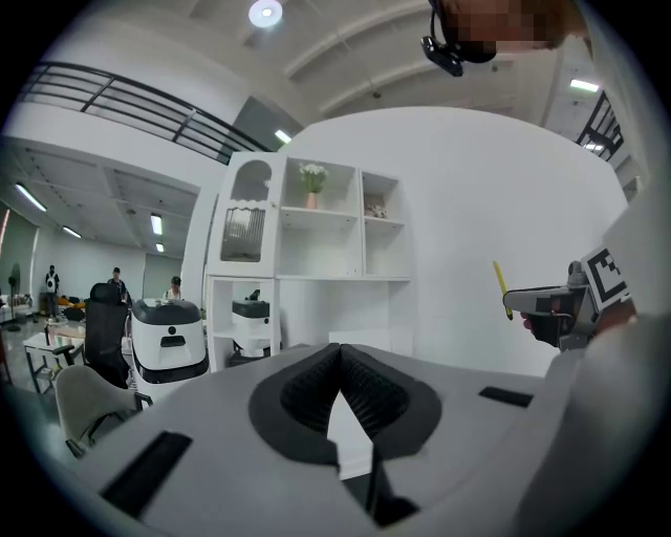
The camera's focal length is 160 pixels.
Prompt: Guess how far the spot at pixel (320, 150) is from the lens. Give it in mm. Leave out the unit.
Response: 1710

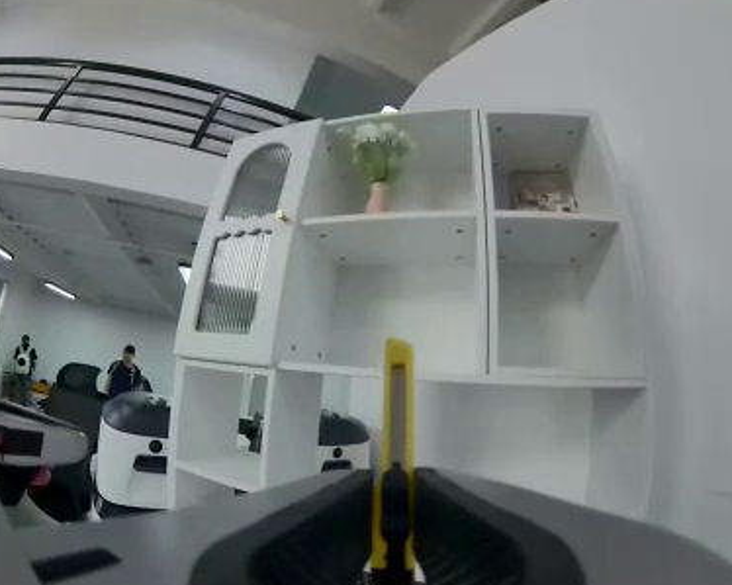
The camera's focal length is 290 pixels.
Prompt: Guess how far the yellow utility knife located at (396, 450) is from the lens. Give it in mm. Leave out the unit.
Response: 107

